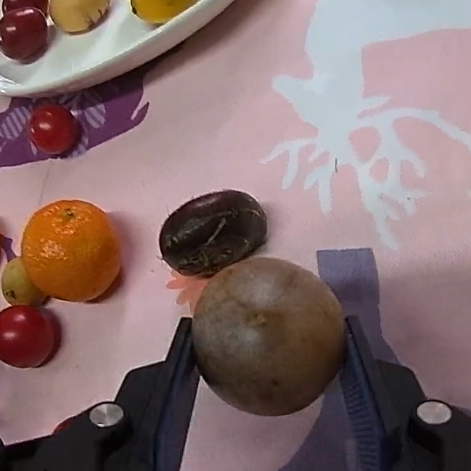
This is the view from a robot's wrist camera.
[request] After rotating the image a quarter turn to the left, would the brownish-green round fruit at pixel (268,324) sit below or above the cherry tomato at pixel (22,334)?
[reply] above
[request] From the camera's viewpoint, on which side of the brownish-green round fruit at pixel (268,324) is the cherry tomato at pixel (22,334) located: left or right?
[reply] left
